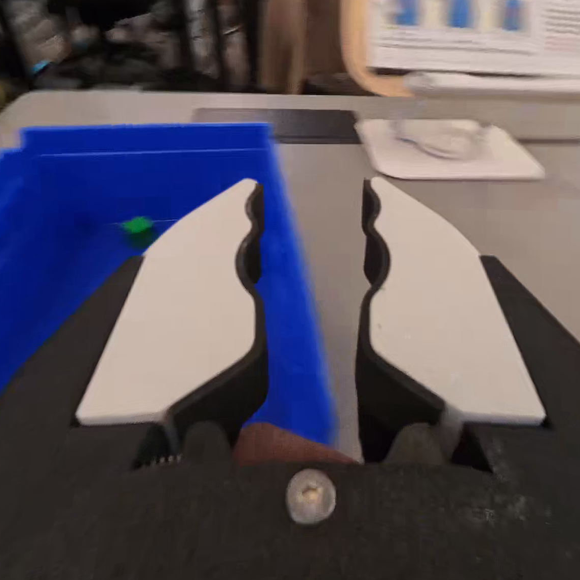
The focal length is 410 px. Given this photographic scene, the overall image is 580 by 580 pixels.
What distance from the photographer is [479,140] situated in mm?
547

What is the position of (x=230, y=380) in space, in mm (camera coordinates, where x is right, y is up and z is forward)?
(-9, -14, 72)

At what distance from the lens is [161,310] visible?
83mm

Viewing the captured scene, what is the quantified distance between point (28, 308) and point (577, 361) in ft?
1.209

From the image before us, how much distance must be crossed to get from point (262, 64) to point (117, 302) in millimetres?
1764

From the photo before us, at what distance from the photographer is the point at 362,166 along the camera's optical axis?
50.2 cm

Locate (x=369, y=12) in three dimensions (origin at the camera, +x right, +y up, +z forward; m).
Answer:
(0.079, 0.279, 0.358)

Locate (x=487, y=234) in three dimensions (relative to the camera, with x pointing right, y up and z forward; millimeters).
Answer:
(210, 61, 415)

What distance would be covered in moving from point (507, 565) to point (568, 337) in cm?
4.2

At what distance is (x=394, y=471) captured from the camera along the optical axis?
0.184ft

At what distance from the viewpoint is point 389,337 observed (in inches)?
2.98

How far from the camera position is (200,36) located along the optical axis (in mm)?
2714

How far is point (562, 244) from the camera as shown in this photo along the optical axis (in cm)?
40.8

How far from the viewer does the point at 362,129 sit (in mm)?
565

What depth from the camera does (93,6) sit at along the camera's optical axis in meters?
2.107
